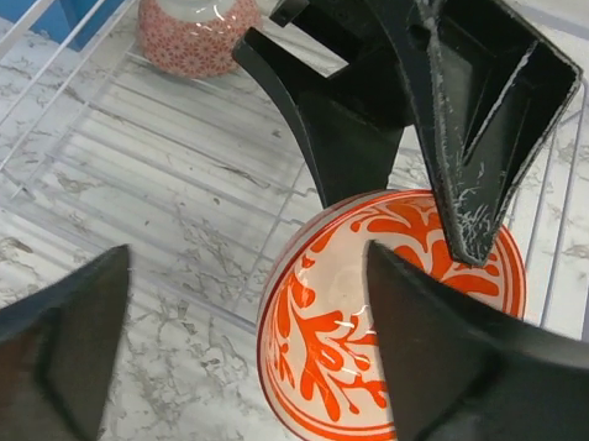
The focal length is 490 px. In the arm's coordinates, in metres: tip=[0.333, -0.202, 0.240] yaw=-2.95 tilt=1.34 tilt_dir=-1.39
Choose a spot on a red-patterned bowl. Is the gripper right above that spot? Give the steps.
Red-patterned bowl: at (192, 21)
Going straight down, the gripper lands at: (245, 360)
Error right in the picture: about -0.044 m
Error up in the picture: about 0.252 m
Picture right, in the arm's axes = (cos(yaw), sin(yaw)) = (cos(-2.95), sin(-2.95)) = (-0.982, -0.190)
Picture up, in the arm's axes = (-sin(yaw), cos(yaw)) = (0.190, -0.982)
Move = error right * picture right + error up * picture up = -0.044 * (-0.982, -0.190) + 0.252 * (0.190, -0.982) = (0.091, -0.239) m
Goal = tip + move = (0.333, -0.202) + (0.091, -0.239) = (0.424, -0.441) m
Length of the move = sqrt(0.091^2 + (-0.239)^2) = 0.256 m
Lined up (within 0.02 m)? 0.256 >= 0.02, so no
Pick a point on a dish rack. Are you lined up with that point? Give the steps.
Dish rack: at (110, 151)
Going straight down, the gripper lands at: (245, 360)
Error right in the picture: about -0.117 m
Error up in the picture: about 0.172 m
Picture right, in the arm's axes = (cos(yaw), sin(yaw)) = (cos(-2.95), sin(-2.95)) = (-0.982, -0.190)
Picture up, in the arm's axes = (-sin(yaw), cos(yaw)) = (0.190, -0.982)
Move = error right * picture right + error up * picture up = -0.117 * (-0.982, -0.190) + 0.172 * (0.190, -0.982) = (0.148, -0.147) m
Goal = tip + move = (0.333, -0.202) + (0.148, -0.147) = (0.481, -0.349) m
Length of the move = sqrt(0.148^2 + (-0.147)^2) = 0.209 m
Lined up (within 0.02 m)? 0.209 >= 0.02, so no
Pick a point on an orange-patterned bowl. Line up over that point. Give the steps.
Orange-patterned bowl: at (317, 360)
Going straight down, the gripper lands at: (245, 360)
Error right in the picture: about 0.029 m
Error up in the picture: about -0.022 m
Picture right, in the arm's axes = (cos(yaw), sin(yaw)) = (cos(-2.95), sin(-2.95)) = (-0.982, -0.190)
Picture up, in the arm's axes = (-sin(yaw), cos(yaw)) = (0.190, -0.982)
Move = error right * picture right + error up * picture up = 0.029 * (-0.982, -0.190) + (-0.022) * (0.190, -0.982) = (-0.033, 0.016) m
Goal = tip + move = (0.333, -0.202) + (-0.033, 0.016) = (0.300, -0.186) m
Length of the move = sqrt((-0.033)^2 + 0.016^2) = 0.037 m
Already lined up (within 0.02 m)? 0.037 >= 0.02, so no
